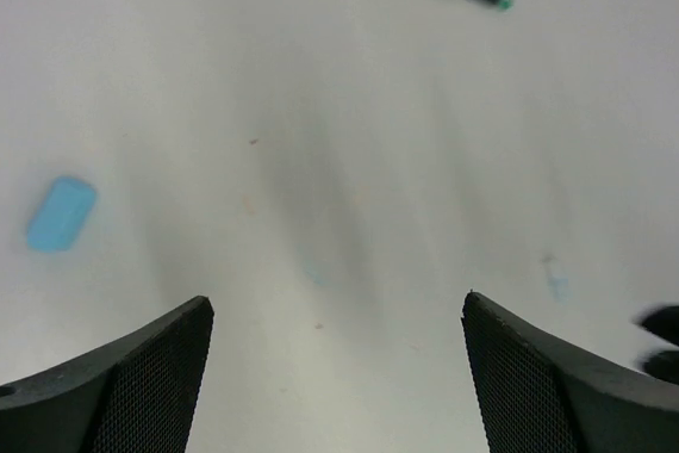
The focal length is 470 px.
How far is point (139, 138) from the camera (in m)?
0.294
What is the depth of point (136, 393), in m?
0.096
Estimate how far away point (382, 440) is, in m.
0.340
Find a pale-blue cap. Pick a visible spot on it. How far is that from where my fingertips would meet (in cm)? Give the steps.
Where the fingertips would meet: at (333, 303), depth ≈ 14.9 cm
Pale-blue cap: at (61, 213), depth ≈ 26.2 cm
Ahead = object depth - fingertip depth = 26.2 - 14.9 = 11.3 cm
Right of the fingertips ≈ -15.5 cm
Down from the fingertips ≈ -3.6 cm
Total distance = √(ahead² + right² + down²) = √(11.3² + (-15.5)² + (-3.6)²) = 19.5 cm
